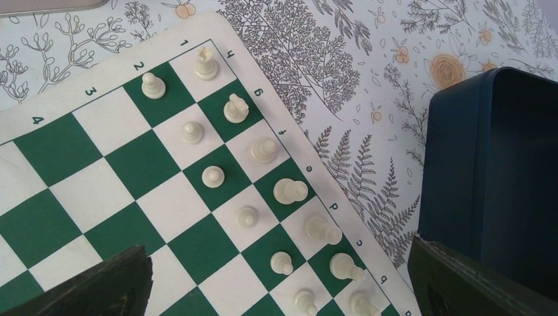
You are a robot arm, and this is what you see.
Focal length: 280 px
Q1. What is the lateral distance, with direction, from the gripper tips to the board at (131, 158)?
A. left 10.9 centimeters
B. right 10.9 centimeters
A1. A

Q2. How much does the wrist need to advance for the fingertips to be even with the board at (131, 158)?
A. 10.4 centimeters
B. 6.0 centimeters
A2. A

